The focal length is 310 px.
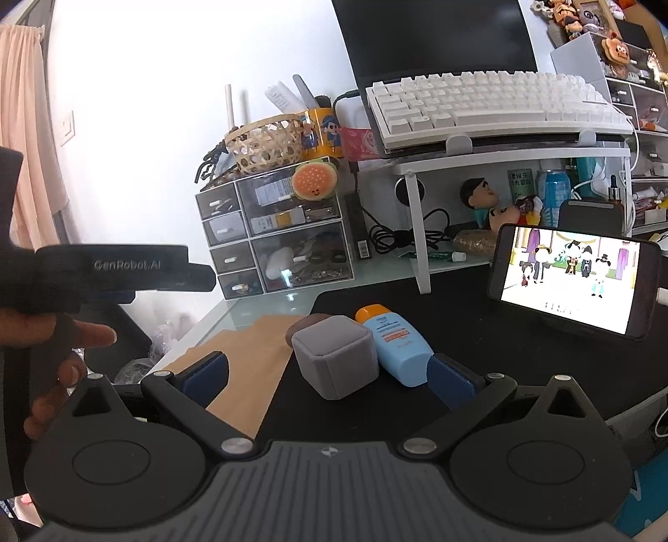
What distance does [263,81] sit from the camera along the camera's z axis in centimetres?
50.3

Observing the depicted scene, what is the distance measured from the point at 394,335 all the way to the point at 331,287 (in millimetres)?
226

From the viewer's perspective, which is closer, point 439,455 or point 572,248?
point 439,455

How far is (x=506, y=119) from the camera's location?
10.12 inches

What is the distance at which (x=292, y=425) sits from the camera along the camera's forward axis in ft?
0.645

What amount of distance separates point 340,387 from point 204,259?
1.806 ft

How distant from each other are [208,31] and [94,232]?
1.983ft

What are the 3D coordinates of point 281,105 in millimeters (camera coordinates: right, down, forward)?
(-82, -290, 445)

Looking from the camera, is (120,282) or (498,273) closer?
(120,282)

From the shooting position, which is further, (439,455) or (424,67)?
(424,67)

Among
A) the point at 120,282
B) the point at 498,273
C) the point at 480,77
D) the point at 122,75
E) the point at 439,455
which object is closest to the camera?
the point at 439,455

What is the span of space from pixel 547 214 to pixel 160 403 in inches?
20.58

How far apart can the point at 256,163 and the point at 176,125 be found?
330mm

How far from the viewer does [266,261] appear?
471mm

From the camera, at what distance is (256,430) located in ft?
0.651

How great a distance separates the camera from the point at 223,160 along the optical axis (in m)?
0.462

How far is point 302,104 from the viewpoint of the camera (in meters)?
0.443

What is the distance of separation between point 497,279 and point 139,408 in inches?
11.36

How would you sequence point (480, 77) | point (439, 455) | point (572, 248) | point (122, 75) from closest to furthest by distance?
point (439, 455) < point (572, 248) < point (480, 77) < point (122, 75)

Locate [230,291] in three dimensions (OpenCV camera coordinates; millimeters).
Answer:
(-166, 16, 492)

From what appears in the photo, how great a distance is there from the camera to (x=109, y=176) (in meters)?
0.613

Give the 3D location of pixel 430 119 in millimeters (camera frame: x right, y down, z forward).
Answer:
(104, -170, 281)

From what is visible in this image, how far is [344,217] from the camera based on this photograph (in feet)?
1.439
